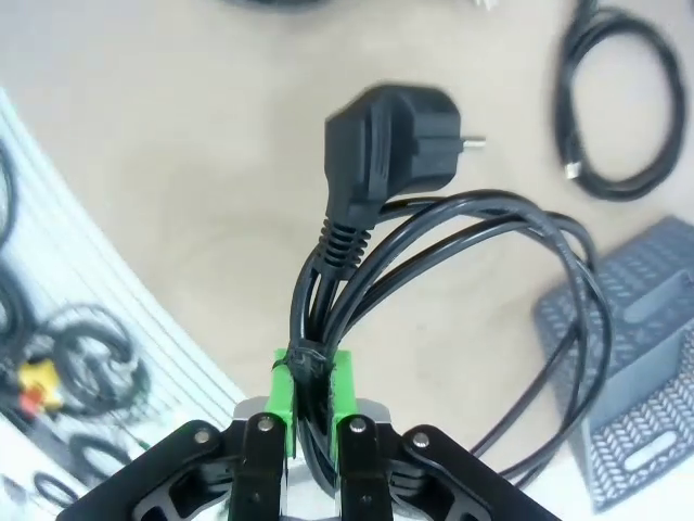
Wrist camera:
distance from camera to the plug near 396,142, in centimeters? Number only. 10.7
I'm trying to figure out if pixel 405,314 or pixel 162,356 is closer to the camera. Which? pixel 405,314
What is the true 3D distance from the plug near 396,142 to pixel 98,93, in centimeters? Number only. 26.3
